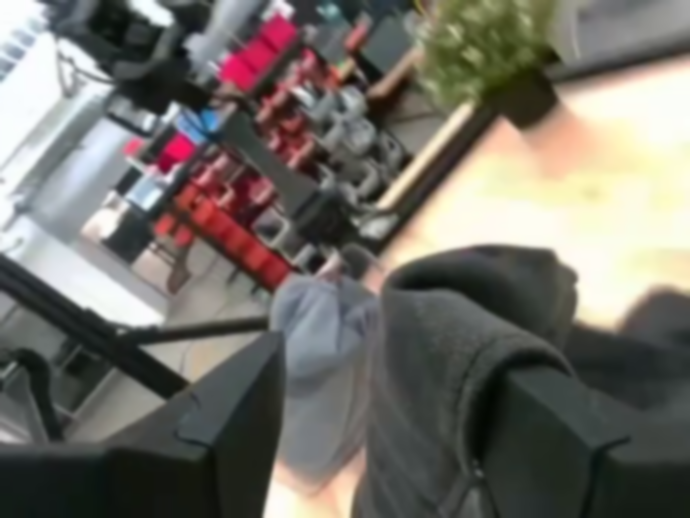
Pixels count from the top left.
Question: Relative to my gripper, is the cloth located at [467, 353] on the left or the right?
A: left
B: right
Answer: B

